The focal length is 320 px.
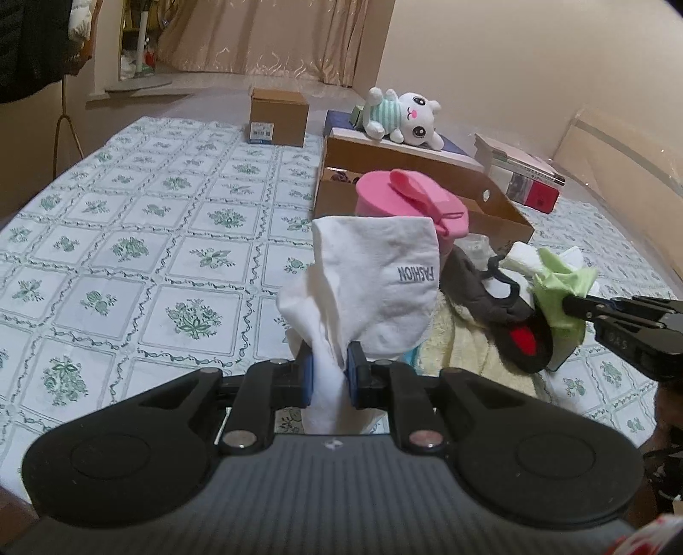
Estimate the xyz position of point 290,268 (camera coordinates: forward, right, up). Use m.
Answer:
(0.338, -0.046, 0.002)

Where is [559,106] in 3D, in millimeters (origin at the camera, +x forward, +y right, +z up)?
(1328, 1325, 962)

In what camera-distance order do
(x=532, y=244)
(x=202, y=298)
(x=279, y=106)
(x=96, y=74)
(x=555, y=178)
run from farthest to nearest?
(x=96, y=74) → (x=555, y=178) → (x=279, y=106) → (x=532, y=244) → (x=202, y=298)

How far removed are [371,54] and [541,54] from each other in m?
0.96

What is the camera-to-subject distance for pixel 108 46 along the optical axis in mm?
1037

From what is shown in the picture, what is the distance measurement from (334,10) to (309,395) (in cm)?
221.8

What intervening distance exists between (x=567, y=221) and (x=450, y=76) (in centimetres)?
99.6

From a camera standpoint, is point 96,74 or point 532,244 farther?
point 96,74

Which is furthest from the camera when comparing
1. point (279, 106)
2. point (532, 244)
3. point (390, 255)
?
point (279, 106)

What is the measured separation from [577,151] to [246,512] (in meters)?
2.08

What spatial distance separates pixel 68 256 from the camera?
272mm

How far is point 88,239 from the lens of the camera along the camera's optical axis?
302mm

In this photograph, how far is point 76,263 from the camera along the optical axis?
0.27 metres

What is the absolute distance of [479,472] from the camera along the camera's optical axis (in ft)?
0.15

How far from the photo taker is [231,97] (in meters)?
0.97

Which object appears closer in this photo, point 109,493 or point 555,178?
point 109,493

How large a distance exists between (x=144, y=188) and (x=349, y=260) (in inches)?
15.76

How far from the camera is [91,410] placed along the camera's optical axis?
169 mm

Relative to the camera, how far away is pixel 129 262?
0.29 m

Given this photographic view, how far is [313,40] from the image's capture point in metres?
1.69

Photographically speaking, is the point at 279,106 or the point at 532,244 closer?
the point at 532,244

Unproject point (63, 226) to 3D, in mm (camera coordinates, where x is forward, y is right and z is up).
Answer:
(305, -355, 58)

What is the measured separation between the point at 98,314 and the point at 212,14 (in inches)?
86.22
